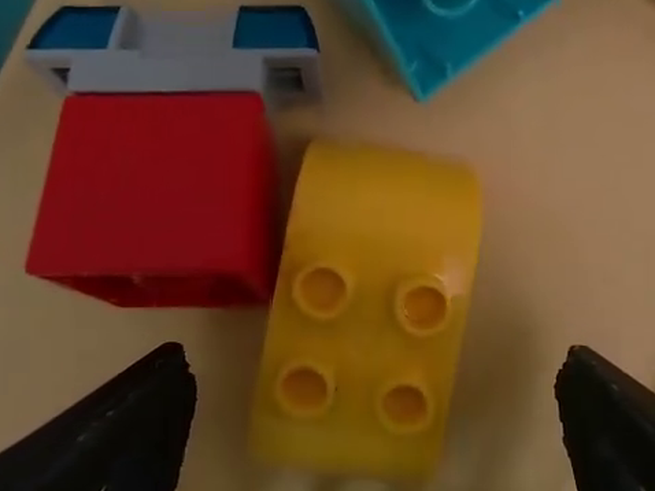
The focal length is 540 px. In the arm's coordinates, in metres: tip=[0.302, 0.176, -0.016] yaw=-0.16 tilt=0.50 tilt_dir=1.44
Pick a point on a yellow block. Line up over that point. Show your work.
Yellow block: at (366, 312)
Spot straight below the gripper: (373, 375)
Offset right in the image ≈ -0.001 m
Offset up in the image ≈ 0.013 m
Image right, in the arm's axes = (cos(yaw), sin(yaw)) = (cos(-0.16), sin(-0.16)) = (0.987, -0.159)
Image up, in the arm's axes = (-sin(yaw), cos(yaw)) = (0.159, 0.987)
Move = offset right × image right + offset up × image up = -0.001 × (0.987, -0.159) + 0.013 × (0.159, 0.987) = (0.001, 0.013) m
New position = tip + move = (0.302, 0.176) + (0.001, 0.013) = (0.303, 0.189) m
Distance to move = √(0.001² + 0.013²) = 0.013 m
Lined up before moving (within 0.02 m)? 0.013 < 0.02, so yes
